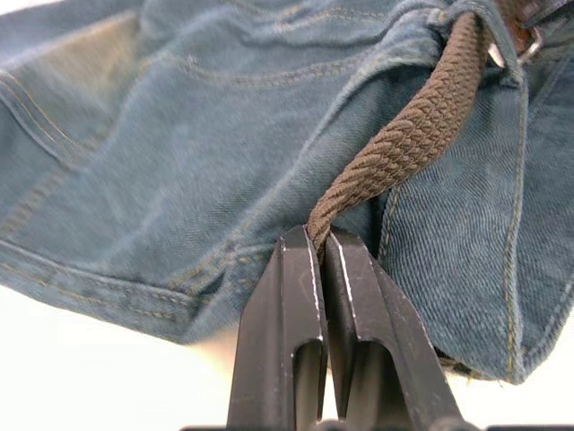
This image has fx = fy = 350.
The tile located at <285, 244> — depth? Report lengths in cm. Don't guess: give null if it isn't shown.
null
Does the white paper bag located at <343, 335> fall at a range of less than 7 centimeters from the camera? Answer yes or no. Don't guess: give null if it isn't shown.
null
Find the distance between the dark brown braided belt located at <413, 136> and the camera. Report lengths in cm. Don't guess: give null if it isn't shown.
10 centimeters
